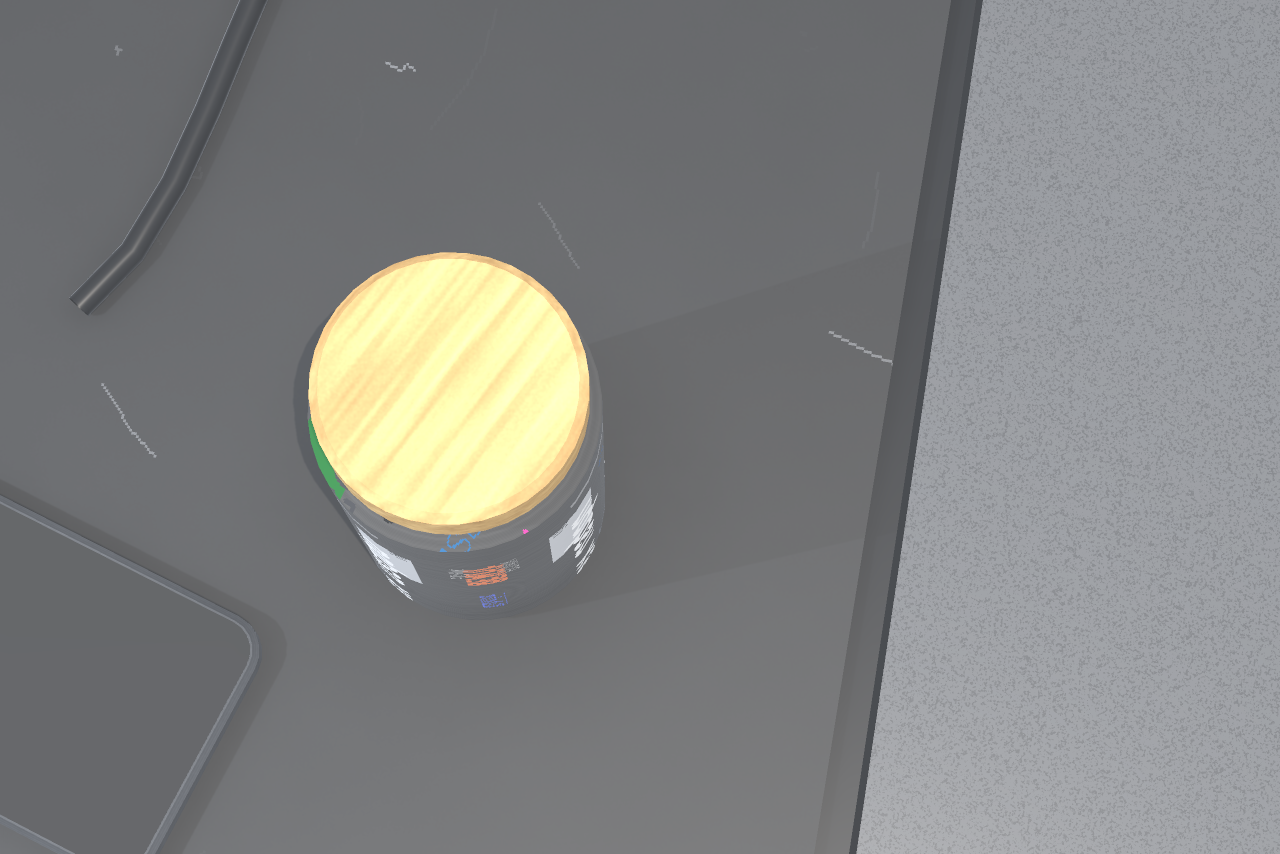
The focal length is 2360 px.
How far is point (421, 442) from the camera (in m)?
0.482
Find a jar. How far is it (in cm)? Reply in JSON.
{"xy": [462, 433], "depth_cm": 48.2}
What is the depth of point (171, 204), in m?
0.618
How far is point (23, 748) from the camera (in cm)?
58.3
